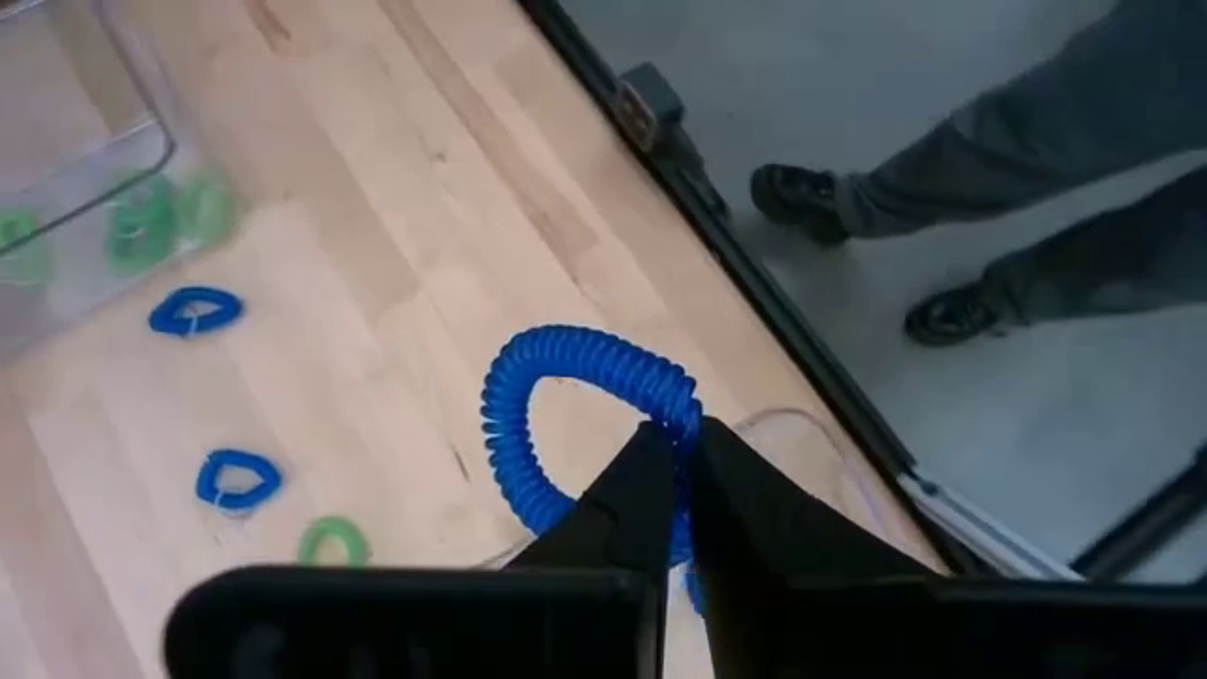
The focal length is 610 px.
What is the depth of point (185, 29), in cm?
50.6
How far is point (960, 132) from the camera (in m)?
0.900
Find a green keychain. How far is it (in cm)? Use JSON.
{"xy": [332, 527], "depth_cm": 41.1}
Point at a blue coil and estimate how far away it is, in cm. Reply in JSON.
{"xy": [585, 355], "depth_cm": 11.2}
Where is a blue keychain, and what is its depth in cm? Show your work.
Location: (170, 321)
Opposite edges: (151, 312), (240, 312)
Size in the image = 240 - 151 = 89 px
Actual size ~ 6.4 cm
Depth = focal length * actual size / size in the image = 610 * 6.4 / 89 = 43.9 cm
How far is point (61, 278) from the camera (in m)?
0.449
